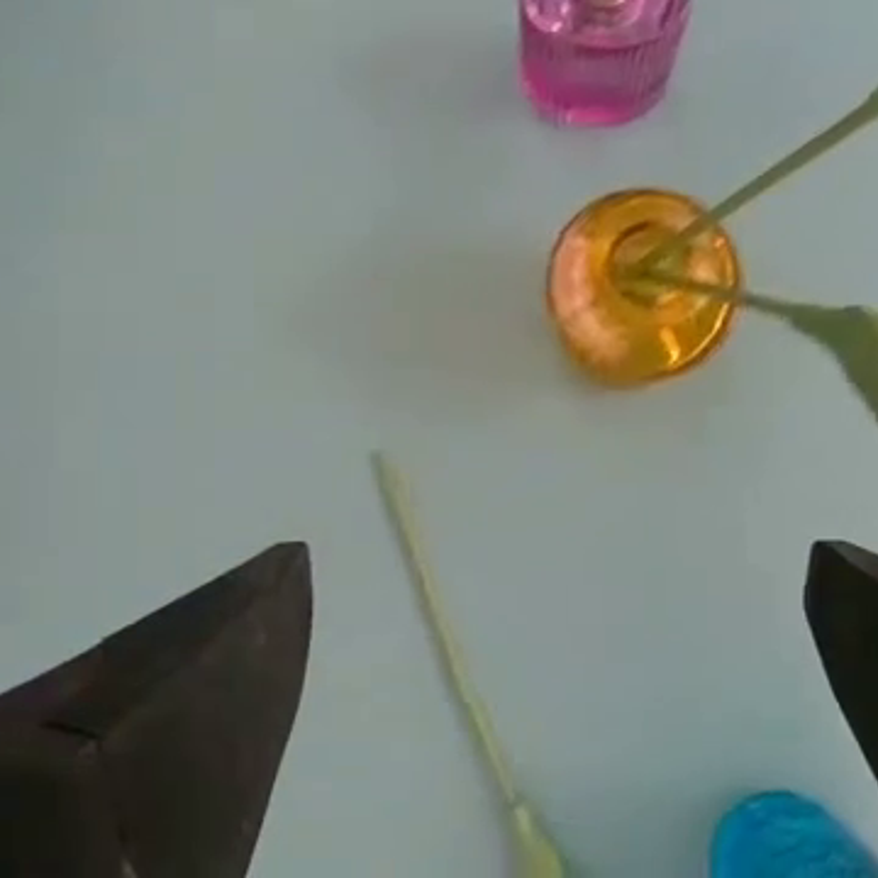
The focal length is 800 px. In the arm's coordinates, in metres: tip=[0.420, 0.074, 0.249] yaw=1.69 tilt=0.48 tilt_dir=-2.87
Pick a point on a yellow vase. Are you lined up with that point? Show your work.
Yellow vase: pixel (647, 289)
Where the gripper would land: (573, 543)
Offset right in the image: about 0.026 m
Offset up in the image: about 0.091 m
Image right, in the arm's axes = (cos(yaw), sin(yaw)) = (cos(1.69), sin(1.69)) = (-0.119, 0.993)
Image up, in the arm's axes = (-sin(yaw), cos(yaw)) = (-0.993, -0.119)
Move = offset right * image right + offset up * image up = 0.026 * (-0.119, 0.993) + 0.091 * (-0.993, -0.119) = (-0.093, 0.015) m
New position = tip + move = (0.420, 0.074) + (-0.093, 0.015) = (0.327, 0.089) m
Length of the move = sqrt((-0.093)^2 + 0.015^2) = 0.094 m
Lined up (within 0.02 m)? 0.094 >= 0.02, so no
